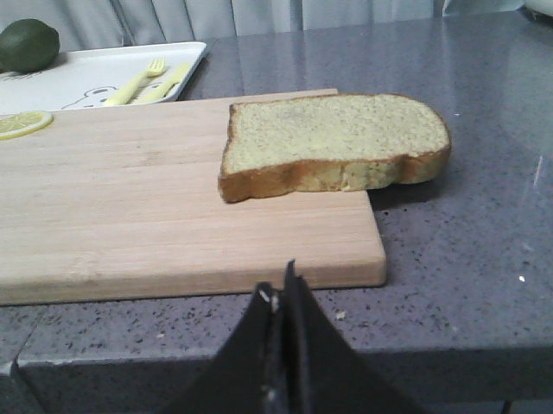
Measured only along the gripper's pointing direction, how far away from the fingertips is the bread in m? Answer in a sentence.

In the gripper's forward direction, the gap from the tips to the bread measures 0.162 meters.

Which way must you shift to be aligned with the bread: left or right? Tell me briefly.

The bread is positioned to the gripper's right.

